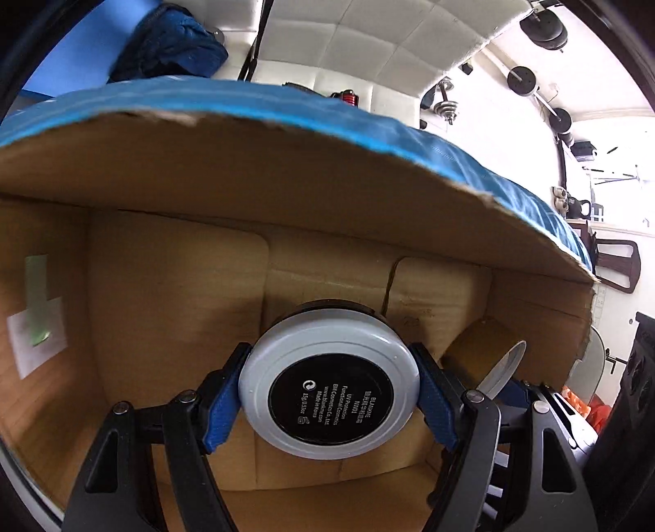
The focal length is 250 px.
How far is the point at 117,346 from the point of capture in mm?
104

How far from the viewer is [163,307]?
11.2cm

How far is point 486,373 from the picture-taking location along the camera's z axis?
13.2cm

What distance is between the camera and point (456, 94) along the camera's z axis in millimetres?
933

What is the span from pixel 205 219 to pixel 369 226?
0.258ft

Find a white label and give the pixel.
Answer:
(36, 340)

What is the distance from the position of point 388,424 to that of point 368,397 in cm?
1.8

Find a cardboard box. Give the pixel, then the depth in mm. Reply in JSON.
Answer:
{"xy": [171, 287], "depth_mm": 112}

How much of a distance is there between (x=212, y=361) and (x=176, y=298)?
0.04 metres

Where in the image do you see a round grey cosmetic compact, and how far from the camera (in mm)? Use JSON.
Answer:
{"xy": [329, 388], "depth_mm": 82}

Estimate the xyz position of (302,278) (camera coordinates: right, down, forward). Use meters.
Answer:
(-0.014, 0.000, 0.133)

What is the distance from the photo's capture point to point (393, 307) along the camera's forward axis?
152mm

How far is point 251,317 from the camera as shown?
0.418 feet

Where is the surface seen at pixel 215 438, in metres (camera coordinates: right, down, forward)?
(-0.036, 0.051, 0.062)

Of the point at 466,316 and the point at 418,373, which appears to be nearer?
the point at 418,373

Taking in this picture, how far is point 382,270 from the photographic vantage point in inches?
5.73

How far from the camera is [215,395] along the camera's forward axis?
7.2cm

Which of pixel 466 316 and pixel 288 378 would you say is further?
pixel 466 316

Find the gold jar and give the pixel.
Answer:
(478, 352)

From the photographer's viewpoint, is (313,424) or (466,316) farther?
(466,316)

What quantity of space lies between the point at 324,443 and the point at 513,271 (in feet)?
0.60
